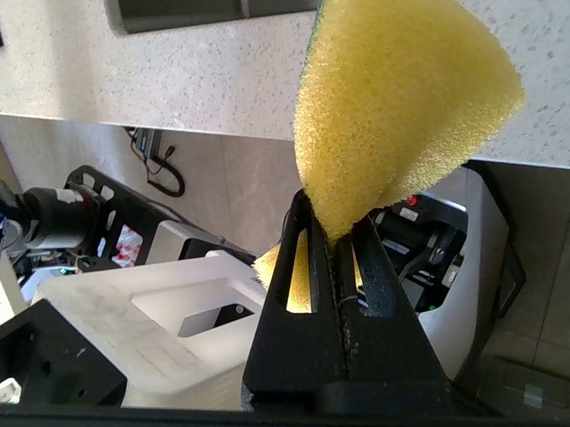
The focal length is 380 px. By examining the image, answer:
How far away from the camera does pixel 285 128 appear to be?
0.337 m

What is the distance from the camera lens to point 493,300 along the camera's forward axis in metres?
0.954

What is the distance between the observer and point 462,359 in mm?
1011

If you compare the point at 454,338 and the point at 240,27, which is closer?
the point at 240,27

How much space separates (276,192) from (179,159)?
0.551m

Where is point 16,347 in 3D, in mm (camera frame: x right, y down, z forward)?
(-169, 84, 240)

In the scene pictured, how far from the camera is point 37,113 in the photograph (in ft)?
1.925

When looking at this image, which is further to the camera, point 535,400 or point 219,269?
point 535,400

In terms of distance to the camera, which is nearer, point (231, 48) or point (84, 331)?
point (84, 331)

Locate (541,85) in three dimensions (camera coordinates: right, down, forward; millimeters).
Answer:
(148, -74, 217)

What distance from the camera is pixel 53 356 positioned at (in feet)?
0.745

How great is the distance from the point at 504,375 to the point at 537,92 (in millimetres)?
1159

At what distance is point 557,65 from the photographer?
0.210 m

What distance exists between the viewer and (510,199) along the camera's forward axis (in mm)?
1014

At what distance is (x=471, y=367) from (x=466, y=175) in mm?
555

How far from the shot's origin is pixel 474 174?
84.6 cm

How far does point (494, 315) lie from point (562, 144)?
2.911 ft

